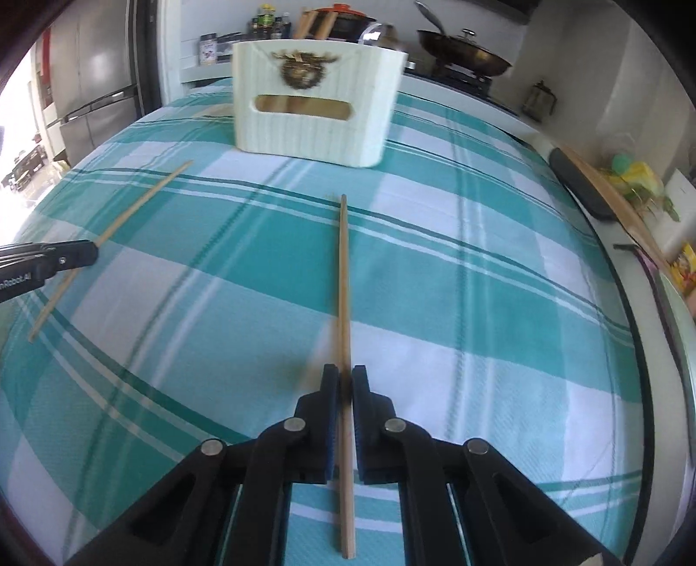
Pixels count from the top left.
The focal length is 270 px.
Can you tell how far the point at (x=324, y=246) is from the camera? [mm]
Approx. 175mm
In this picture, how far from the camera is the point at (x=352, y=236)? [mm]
Approx. 184mm
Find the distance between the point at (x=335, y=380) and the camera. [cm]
Approx. 10.3cm
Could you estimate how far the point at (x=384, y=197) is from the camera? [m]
Approx. 0.217m
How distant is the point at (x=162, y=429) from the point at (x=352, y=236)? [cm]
Approx. 16.8cm
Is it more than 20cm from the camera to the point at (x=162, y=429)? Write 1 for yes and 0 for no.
0
